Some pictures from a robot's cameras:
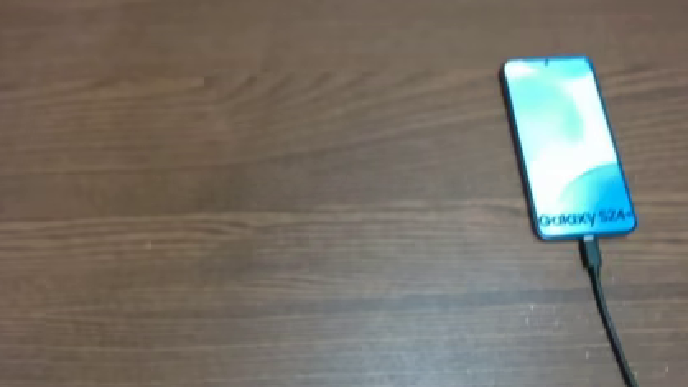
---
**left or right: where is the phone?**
right

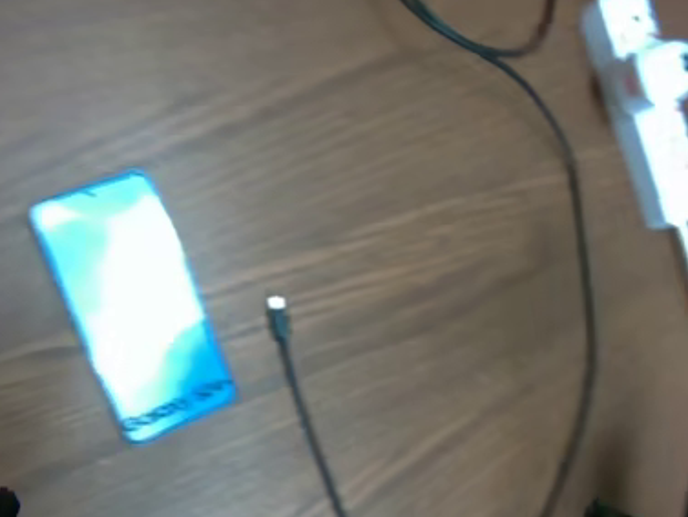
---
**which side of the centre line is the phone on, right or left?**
left

